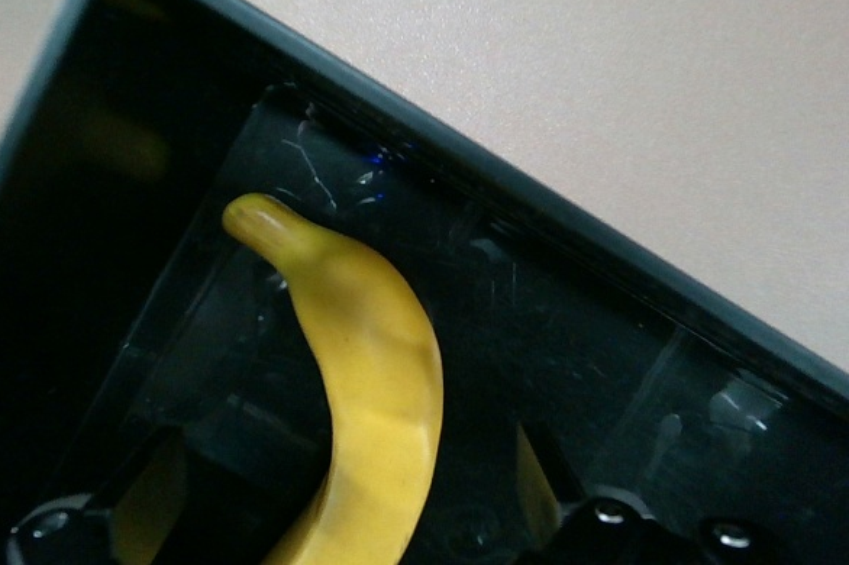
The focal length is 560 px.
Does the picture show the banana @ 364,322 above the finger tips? Yep.
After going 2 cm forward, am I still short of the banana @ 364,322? Nope
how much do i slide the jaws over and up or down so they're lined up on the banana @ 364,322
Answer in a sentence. I'd say 0.3 cm to the right and 3.2 cm up.
